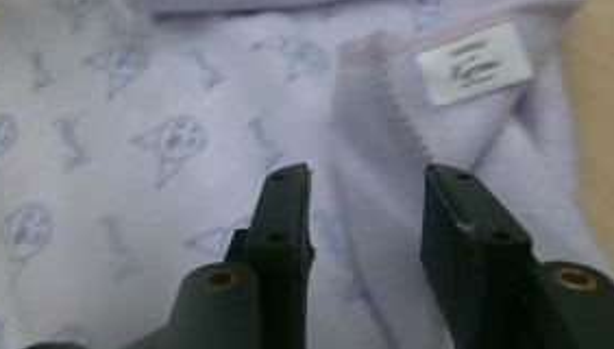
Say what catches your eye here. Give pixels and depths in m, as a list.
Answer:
- turned-up hem [366, 201]: 0.130 m
- white label [473, 64]: 0.133 m

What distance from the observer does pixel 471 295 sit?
0.074 m

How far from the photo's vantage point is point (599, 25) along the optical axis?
0.577ft

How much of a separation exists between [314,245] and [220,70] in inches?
3.44

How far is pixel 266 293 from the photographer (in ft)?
0.243

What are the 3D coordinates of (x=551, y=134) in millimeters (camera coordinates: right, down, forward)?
(74, -12, 139)

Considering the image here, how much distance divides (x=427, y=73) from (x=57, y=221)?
13.1 cm

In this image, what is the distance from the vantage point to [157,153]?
0.170 m

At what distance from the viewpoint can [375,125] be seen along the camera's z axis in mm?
139

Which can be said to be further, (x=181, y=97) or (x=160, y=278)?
(x=181, y=97)

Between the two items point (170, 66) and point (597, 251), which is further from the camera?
point (170, 66)

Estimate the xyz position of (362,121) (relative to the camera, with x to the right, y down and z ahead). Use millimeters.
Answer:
(17, -16, 143)

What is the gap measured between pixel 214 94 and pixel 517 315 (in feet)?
0.442

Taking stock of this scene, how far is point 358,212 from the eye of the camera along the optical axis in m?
0.129

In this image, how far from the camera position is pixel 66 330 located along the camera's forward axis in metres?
0.134

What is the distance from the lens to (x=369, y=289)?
0.375 feet

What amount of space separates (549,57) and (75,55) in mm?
187

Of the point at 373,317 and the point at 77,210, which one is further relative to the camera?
the point at 77,210
